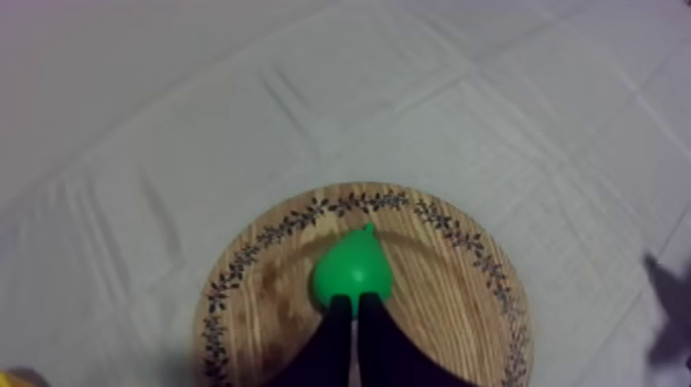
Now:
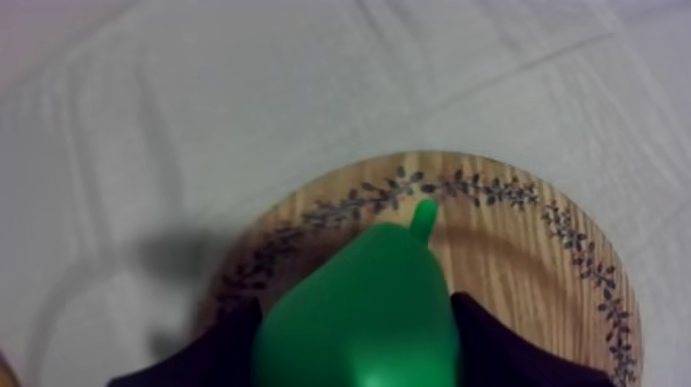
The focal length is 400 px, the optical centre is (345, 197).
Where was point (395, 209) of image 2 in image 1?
[313, 224]
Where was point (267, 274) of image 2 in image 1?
[239, 277]
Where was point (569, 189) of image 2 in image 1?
[435, 190]
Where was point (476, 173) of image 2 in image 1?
[363, 192]
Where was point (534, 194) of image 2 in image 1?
[405, 197]
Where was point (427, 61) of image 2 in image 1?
[325, 128]
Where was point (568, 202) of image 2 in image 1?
[432, 198]
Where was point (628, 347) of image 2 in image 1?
[508, 289]
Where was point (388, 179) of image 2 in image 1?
[306, 206]
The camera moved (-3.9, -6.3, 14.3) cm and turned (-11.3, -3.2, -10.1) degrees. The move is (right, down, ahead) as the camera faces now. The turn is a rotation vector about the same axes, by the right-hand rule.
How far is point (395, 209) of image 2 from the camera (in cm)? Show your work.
Match in image 1: (313, 224)
Lens distortion: small
Corrected for the turn = (313, 224) rotated by (11.3, 3.2, 10.1) degrees = (338, 141)
Shift in y = 141 - 209 = -68 px
Pixels from centre = 141 - 197 = -56 px
Depth = (focal length × move down - pixels from centre × move ahead) / shift = (400 × (-6.3) - (-56) × 14.3) / (-68) = (-2520 - (-800.8)) / (-68) = -1719.2 / (-68) = 25.3 cm
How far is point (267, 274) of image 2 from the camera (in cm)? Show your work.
Match in image 1: (239, 277)
Lens distortion: small
Corrected for the turn = (239, 277) rotated by (11.3, 3.2, 10.1) degrees = (259, 180)
Shift in y = 180 - 274 = -94 px
Pixels from centre = 180 - 197 = -17 px
Depth = (focal length × move down - pixels from centre × move ahead) / shift = (400 × (-6.3) - (-17) × 14.3) / (-94) = (-2520 - (-243.1)) / (-94) = -2276.9 / (-94) = 24.2 cm
